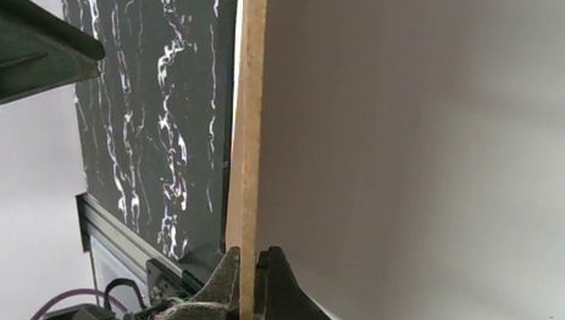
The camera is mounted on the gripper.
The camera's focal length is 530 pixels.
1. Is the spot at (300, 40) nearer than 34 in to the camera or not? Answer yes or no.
yes
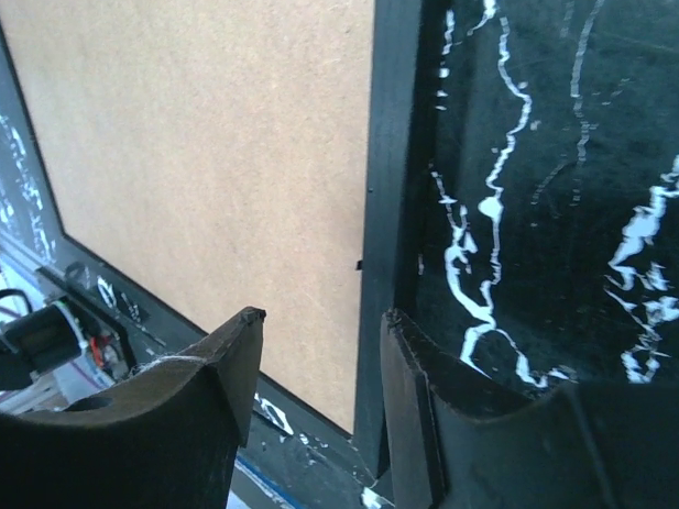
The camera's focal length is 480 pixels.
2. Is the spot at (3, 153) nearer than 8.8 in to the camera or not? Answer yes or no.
no
